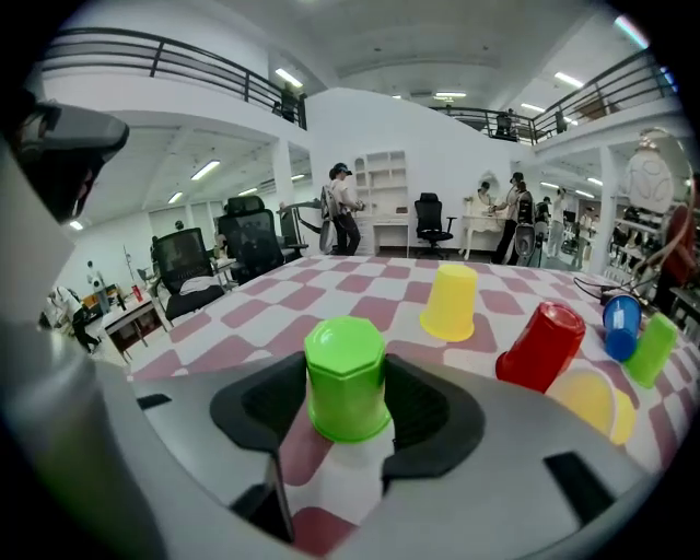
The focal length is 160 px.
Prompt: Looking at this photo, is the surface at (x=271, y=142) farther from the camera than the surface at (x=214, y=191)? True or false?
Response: False

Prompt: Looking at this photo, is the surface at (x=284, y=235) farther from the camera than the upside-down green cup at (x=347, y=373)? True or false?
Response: True

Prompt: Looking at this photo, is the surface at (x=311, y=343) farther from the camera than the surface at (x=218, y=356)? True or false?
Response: False

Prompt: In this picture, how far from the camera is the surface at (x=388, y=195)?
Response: 287 centimeters

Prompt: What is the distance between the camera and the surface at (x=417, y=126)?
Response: 223 centimeters

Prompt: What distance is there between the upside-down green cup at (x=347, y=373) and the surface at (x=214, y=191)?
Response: 683 centimeters

